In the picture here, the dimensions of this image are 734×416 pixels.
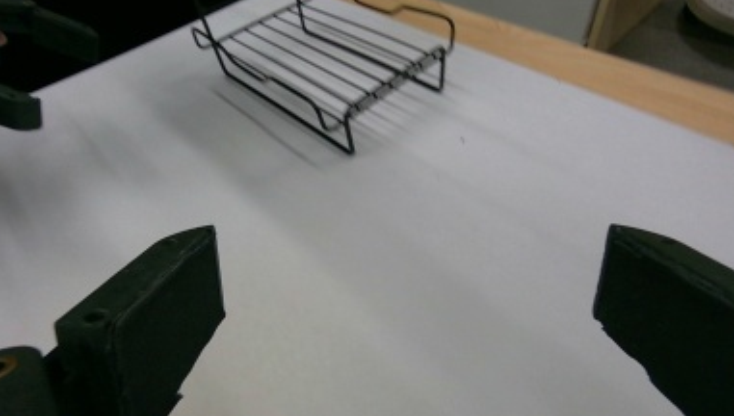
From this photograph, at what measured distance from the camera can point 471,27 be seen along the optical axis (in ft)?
1.52

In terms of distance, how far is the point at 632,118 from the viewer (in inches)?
12.71

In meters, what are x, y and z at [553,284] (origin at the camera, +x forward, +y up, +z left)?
(0.238, -0.044, -0.107)

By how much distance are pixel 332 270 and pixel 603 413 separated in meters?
0.16

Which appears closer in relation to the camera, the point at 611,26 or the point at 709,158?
the point at 709,158

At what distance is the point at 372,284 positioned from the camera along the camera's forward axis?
0.25 m

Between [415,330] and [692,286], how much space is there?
169 mm

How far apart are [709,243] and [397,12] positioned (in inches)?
16.02

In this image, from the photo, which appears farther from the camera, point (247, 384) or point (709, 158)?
point (709, 158)

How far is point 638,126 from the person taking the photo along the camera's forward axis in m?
0.32

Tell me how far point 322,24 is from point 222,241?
308 millimetres

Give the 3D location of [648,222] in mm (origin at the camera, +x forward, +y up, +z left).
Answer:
(258, -9, -175)

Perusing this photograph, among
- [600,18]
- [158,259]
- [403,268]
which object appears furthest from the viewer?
[600,18]

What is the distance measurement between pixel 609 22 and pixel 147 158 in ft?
4.77

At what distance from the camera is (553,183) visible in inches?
11.32

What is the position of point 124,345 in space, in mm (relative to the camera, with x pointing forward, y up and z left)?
(61, -20, 35)

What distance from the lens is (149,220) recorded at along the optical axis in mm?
306

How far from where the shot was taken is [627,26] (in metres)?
1.44

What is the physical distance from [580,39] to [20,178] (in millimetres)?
1474

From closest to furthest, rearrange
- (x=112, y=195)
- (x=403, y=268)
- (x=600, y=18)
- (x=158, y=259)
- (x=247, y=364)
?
(x=158, y=259) < (x=247, y=364) < (x=403, y=268) < (x=112, y=195) < (x=600, y=18)

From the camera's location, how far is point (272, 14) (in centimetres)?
50.2

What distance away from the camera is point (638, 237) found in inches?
3.31

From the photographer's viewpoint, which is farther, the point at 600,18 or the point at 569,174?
the point at 600,18
